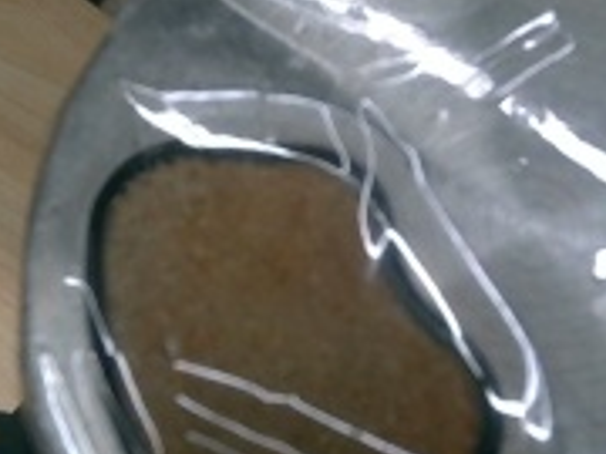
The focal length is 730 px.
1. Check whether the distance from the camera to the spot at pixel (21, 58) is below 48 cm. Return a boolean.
True
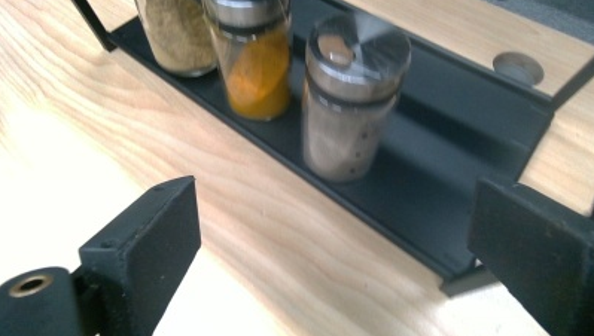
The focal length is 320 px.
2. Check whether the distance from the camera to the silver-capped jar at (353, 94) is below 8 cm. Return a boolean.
False
